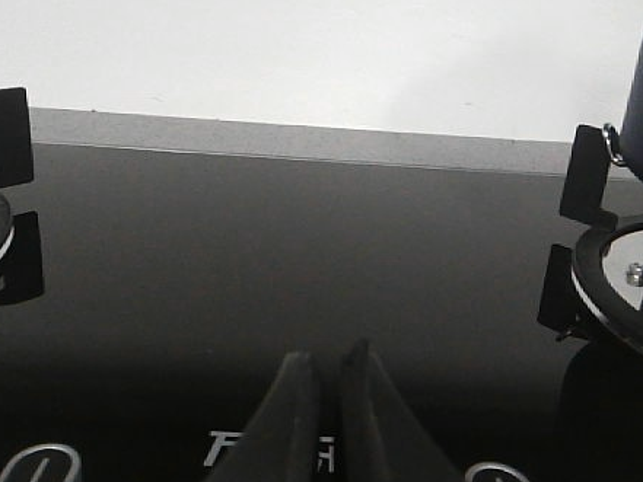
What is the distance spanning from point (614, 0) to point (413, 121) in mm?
166

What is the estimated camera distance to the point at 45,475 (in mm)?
111

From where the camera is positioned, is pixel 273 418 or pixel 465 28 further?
pixel 465 28

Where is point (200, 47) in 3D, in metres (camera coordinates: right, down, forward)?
(-0.089, -0.143, 0.525)

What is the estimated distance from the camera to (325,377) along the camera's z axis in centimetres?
26.6

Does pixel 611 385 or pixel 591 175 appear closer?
pixel 611 385

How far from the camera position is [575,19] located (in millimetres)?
515

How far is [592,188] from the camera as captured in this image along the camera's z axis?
360 mm

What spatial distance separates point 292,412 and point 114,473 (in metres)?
0.146

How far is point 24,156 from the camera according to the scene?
0.367 m

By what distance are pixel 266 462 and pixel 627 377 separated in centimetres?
22.9

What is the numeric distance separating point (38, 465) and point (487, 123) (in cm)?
48.5

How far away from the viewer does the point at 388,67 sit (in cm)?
53.1

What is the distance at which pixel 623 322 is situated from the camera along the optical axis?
29.1 centimetres

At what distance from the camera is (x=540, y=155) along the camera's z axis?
0.513m

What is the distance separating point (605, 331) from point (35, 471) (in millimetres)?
250

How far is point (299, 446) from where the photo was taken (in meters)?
0.085

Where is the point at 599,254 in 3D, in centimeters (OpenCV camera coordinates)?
(13.2, 0.6, 34.2)

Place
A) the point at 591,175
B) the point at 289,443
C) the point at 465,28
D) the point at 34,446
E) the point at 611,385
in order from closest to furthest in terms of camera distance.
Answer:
1. the point at 289,443
2. the point at 34,446
3. the point at 611,385
4. the point at 591,175
5. the point at 465,28

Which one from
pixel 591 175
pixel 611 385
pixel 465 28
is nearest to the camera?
pixel 611 385

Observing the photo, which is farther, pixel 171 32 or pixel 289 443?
pixel 171 32

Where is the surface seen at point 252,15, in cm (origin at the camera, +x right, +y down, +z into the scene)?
(-5.0, -16.4, 51.5)

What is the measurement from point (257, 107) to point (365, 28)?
0.330 ft
